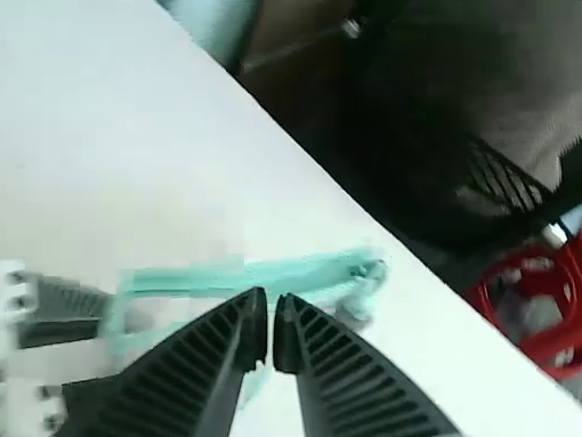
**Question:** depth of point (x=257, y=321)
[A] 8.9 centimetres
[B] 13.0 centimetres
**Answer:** B

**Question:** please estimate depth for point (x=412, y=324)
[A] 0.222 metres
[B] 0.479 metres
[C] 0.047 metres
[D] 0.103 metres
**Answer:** B

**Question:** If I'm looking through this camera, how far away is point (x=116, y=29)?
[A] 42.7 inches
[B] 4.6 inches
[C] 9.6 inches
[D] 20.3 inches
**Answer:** D

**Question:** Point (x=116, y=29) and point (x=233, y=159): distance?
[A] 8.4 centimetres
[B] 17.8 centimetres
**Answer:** B

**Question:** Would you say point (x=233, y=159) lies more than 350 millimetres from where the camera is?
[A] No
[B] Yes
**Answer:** B

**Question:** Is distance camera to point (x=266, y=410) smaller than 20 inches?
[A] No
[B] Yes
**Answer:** B

